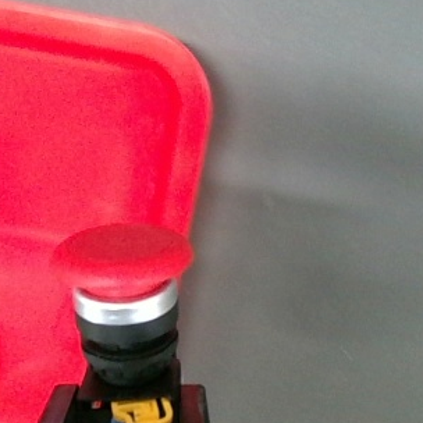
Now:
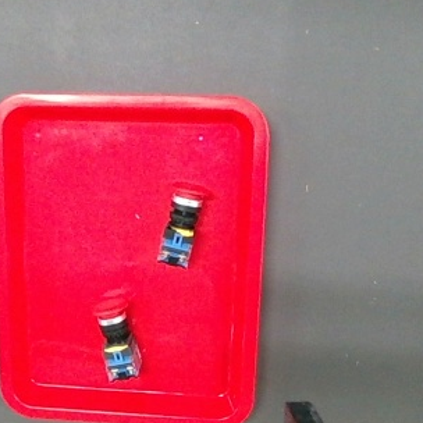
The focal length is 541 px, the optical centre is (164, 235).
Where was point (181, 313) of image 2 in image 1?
[50, 350]
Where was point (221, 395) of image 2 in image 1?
out of view
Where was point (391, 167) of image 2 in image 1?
out of view
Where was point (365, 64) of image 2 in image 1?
out of view
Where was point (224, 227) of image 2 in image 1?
hidden
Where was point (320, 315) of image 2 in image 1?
[257, 383]
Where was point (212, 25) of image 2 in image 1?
out of view
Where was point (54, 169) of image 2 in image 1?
out of view
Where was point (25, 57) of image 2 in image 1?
out of view
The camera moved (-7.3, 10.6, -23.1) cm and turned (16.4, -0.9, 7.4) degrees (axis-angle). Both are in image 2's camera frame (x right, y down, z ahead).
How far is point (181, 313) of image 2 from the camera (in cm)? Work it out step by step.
Same point in image 1: (50, 350)
Lens distortion: small
Corrected for the turn = (50, 350) rotated by (-16.4, 0.9, -7.4) degrees = (75, 542)
Shift in y = 542 - 313 = 229 px
Pixels from centre = 542 - 235 = 307 px
Depth = (focal length · move down - pixels from centre · move ahead) / shift = (541 · 10.6 - 307 · (-23.1)) / 229 = (5734.6 - (-7091.7)) / 229 = 12826.3 / 229 = 56.0 cm
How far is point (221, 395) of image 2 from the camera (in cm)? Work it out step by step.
Same point in image 1: out of view, so can't triangulate
Depth by eye ≈ 57.1 cm
